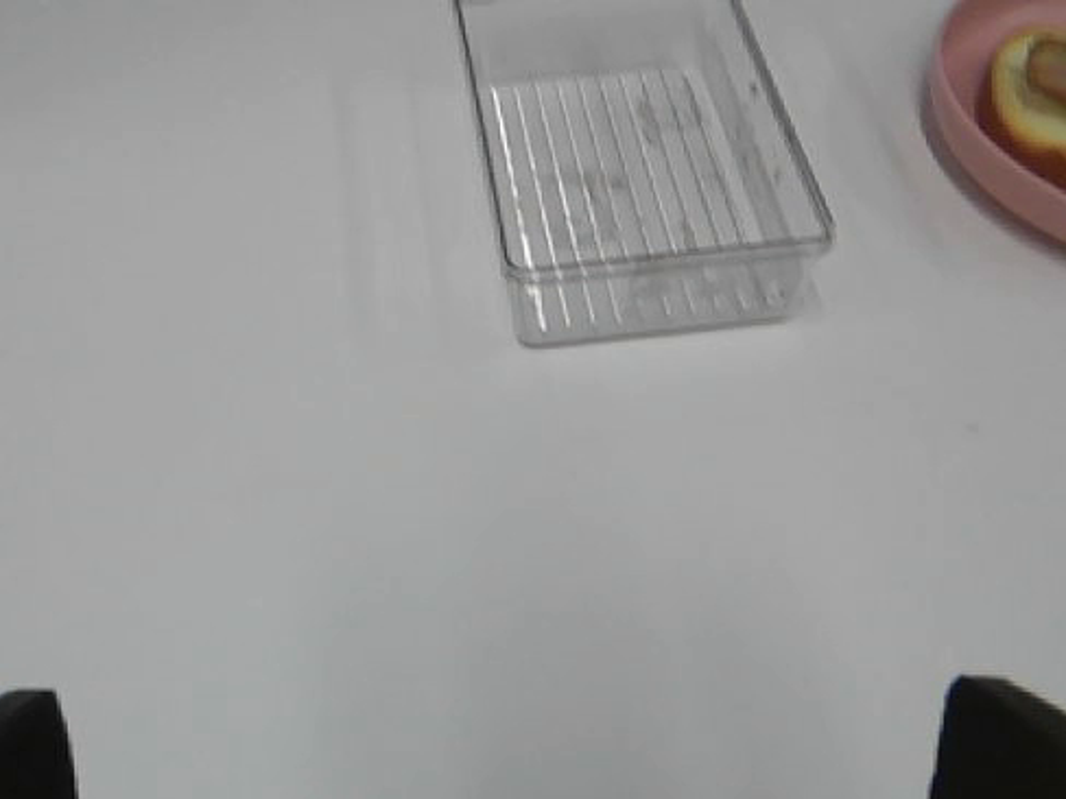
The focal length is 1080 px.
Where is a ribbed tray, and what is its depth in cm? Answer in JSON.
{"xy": [649, 167], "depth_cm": 51.9}
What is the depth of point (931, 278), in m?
0.48
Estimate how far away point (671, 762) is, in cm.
35.6
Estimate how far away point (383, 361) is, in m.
0.45
